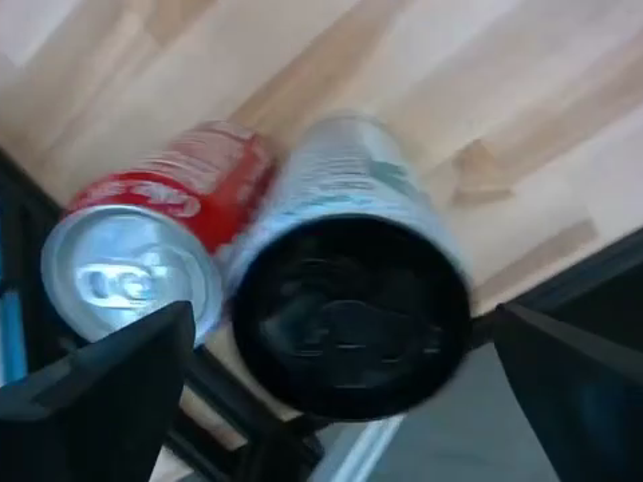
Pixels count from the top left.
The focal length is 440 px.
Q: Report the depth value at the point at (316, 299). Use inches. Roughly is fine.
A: Somewhere near 4in.
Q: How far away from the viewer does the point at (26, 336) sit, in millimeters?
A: I'd say 194mm.
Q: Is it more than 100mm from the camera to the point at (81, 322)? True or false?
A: true
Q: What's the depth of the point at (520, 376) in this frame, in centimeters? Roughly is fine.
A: Roughly 10cm from the viewpoint.
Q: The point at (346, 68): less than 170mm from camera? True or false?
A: false
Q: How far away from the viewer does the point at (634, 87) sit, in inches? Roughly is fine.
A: 9in, roughly.
